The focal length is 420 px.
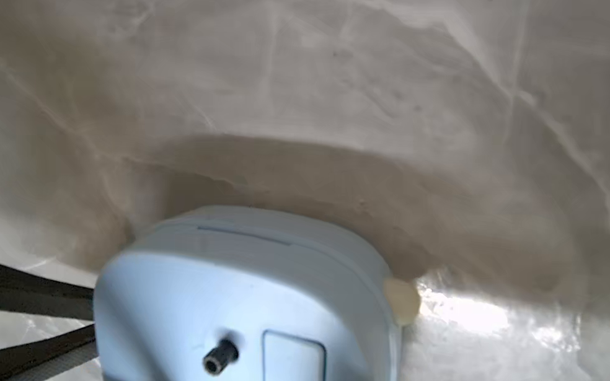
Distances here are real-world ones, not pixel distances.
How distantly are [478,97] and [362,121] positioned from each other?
3.2 centimetres

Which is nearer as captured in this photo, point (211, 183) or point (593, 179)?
point (593, 179)

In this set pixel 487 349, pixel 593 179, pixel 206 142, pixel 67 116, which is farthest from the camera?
pixel 67 116

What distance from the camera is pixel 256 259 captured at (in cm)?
10.8

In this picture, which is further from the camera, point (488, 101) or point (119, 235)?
point (119, 235)

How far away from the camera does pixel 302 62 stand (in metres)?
0.126

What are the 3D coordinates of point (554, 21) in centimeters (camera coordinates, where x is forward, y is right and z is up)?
(10.0, 6.0, 3.7)

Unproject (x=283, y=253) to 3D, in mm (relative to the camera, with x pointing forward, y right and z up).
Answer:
(110, -5, -16)

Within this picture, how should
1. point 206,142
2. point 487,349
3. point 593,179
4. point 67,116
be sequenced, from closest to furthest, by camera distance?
point 593,179 → point 487,349 → point 206,142 → point 67,116

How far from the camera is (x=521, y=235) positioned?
0.113 m

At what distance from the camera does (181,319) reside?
0.115 meters

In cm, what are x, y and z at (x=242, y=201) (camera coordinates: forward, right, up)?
(14.5, -2.1, -0.4)

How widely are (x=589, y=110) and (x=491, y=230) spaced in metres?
0.037

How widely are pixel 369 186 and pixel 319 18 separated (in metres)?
0.047

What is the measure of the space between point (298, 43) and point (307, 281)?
0.064 meters

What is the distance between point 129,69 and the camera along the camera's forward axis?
0.489ft

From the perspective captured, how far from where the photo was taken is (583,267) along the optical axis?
0.109 m

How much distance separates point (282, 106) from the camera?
0.431 feet

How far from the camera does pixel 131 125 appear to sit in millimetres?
155

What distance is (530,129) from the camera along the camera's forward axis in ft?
0.350

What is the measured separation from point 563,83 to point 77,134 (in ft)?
0.531

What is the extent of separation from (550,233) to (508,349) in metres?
0.037

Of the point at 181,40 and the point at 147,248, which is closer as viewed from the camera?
the point at 147,248
